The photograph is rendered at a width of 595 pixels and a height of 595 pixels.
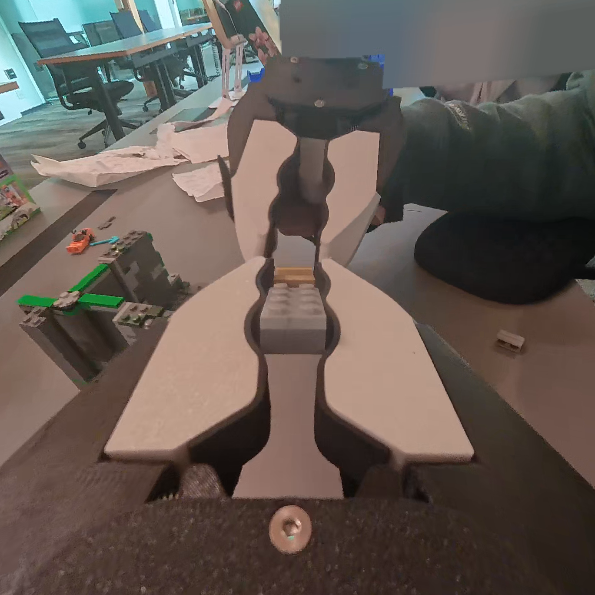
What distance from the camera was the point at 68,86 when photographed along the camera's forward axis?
291.0 cm

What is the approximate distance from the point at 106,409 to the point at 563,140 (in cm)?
38.1

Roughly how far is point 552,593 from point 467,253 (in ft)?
0.993

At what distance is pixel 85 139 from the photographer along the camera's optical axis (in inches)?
141.18

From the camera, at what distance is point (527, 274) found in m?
0.283

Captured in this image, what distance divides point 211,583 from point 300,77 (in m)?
0.220

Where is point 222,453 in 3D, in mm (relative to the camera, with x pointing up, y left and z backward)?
(-30, 14, -68)

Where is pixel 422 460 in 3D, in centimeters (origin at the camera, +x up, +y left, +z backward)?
(-2.9, -2.2, -6.3)

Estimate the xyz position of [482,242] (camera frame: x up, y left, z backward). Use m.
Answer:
(0.052, -0.169, -0.318)

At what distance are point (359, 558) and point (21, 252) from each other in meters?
0.545

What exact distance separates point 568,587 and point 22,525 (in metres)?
0.078

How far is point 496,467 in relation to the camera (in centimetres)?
6.2

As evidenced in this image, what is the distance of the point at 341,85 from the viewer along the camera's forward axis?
192mm

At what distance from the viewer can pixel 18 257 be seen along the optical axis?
0.438 metres

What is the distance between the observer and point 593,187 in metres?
0.305

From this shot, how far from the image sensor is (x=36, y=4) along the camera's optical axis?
4543 mm

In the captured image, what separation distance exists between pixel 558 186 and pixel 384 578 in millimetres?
367

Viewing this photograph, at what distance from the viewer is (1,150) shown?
3693 millimetres
